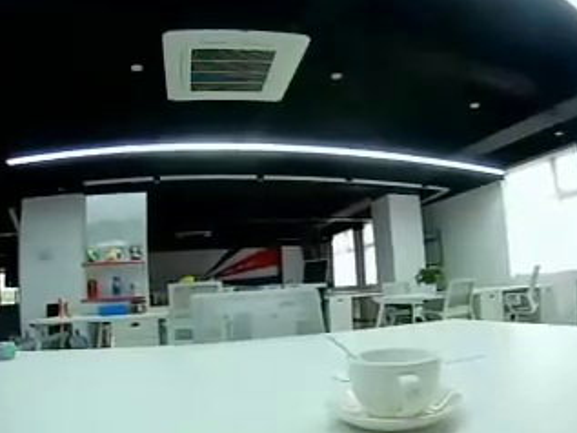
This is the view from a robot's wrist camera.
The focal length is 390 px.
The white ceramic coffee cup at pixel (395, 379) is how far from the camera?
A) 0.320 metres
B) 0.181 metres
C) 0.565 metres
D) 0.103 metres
A
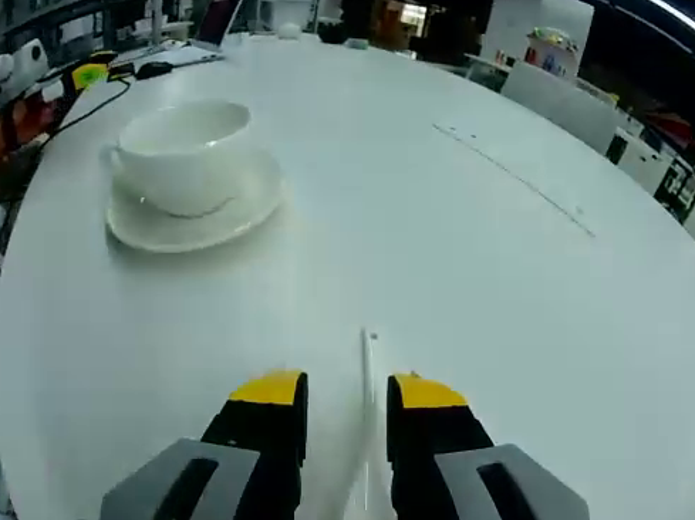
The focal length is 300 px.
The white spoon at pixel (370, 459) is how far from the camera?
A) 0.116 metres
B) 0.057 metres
A
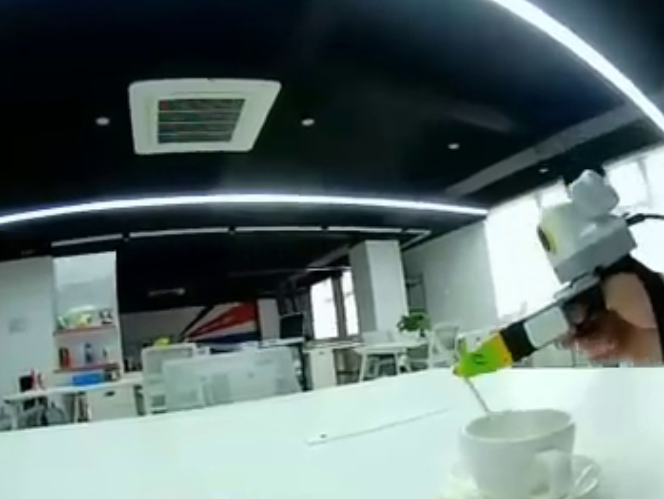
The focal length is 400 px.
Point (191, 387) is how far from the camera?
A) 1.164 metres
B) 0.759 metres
A
